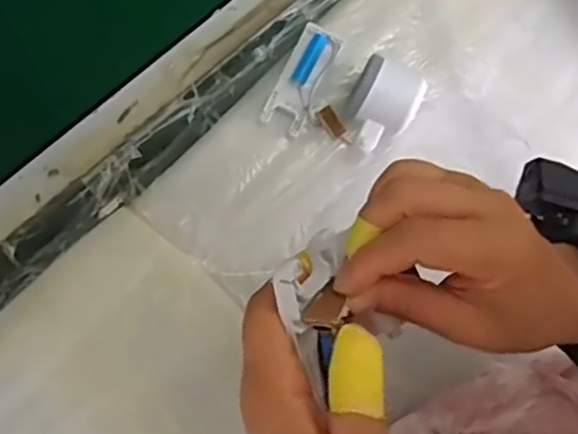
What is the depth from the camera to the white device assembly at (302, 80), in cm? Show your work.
Edges: (282, 71), (408, 126)
Real size parallel to the image plane ≈ 12.3 cm
Size in the image = √((408 − 282)² + (126 − 71)²) = 137 px
Focal length ≈ 650 px
Depth = focal length × real size ÷ size in the image = 650 × 12.3 ÷ 137 = 58.4 cm
